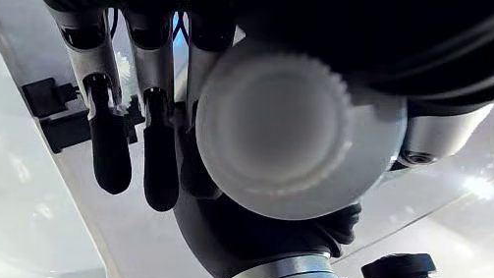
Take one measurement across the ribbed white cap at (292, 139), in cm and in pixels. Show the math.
Actual size ≈ 7.0 cm
Opposite edges: (199, 98), (379, 177)
Size in pixels = √((379 − 199)² + (177 − 98)²) = 197 px
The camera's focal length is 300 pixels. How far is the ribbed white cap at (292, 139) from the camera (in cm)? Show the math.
Depth = focal length × actual size / size in pixels = 300 × 7.0 / 197 = 10.7 cm
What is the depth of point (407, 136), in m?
0.121
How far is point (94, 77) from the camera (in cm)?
10.9
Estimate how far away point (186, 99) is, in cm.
14.5
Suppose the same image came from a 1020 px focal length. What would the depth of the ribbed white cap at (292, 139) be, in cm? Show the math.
Depth = focal length × actual size / size in pixels = 1020 × 7.0 / 197 = 36.2 cm
